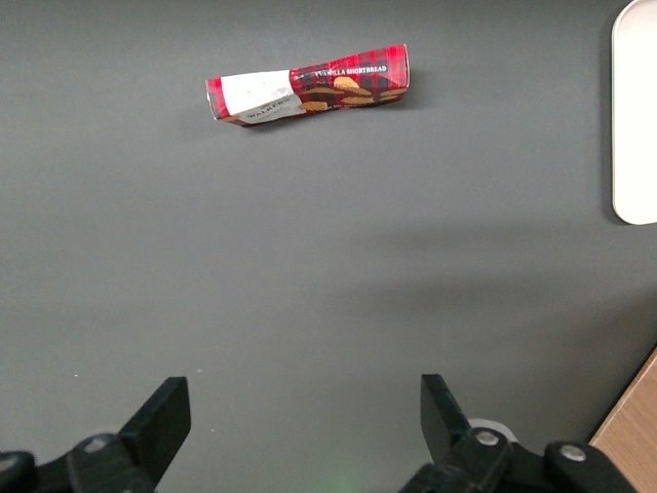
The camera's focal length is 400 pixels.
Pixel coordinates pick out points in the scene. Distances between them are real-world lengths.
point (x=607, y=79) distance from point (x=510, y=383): 43 cm
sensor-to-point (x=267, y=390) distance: 63 cm
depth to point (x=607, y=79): 48 cm
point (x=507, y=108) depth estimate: 49 cm
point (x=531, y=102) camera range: 49 cm
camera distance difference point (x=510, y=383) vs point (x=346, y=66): 20 cm
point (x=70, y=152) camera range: 54 cm
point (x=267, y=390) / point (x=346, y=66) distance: 48 cm
